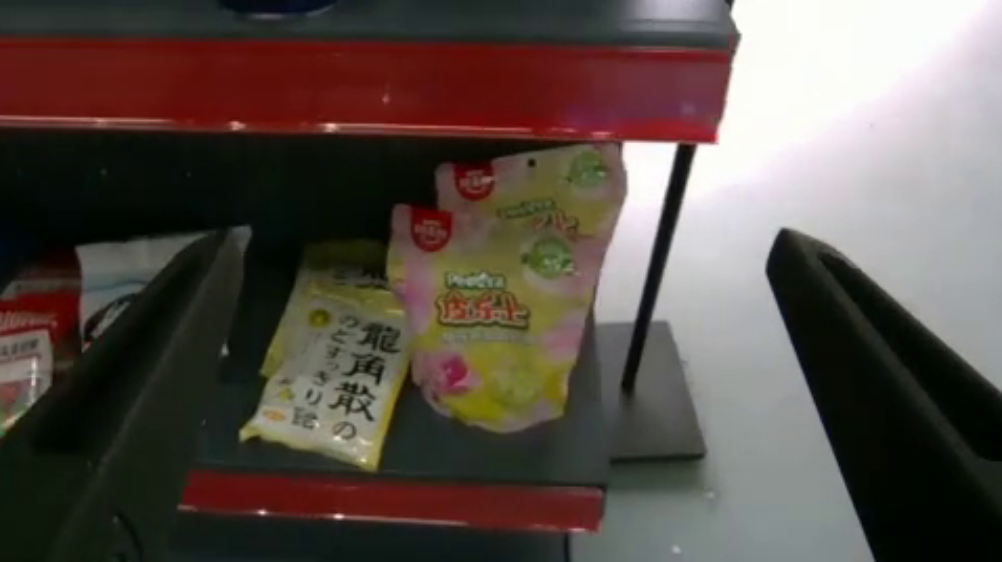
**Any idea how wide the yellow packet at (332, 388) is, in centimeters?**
About 11.6 centimeters

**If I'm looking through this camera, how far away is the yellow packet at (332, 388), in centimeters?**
About 65.6 centimeters

